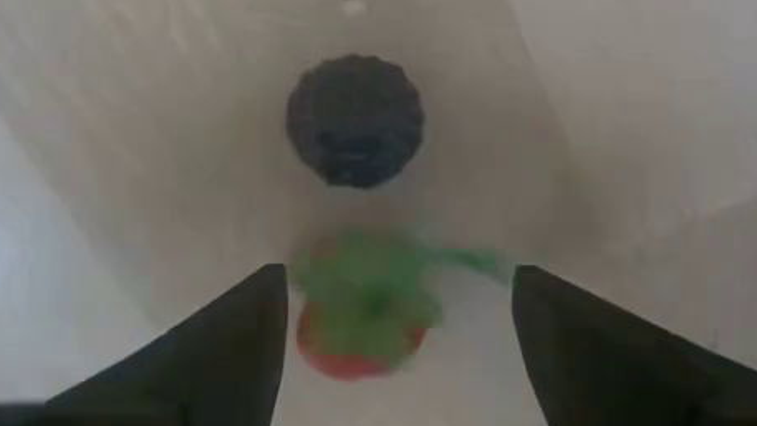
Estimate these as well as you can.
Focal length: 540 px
Query: What's the actual width across the dark berry @ (355, 120)? In mm, please. Digits only.
Result: 25
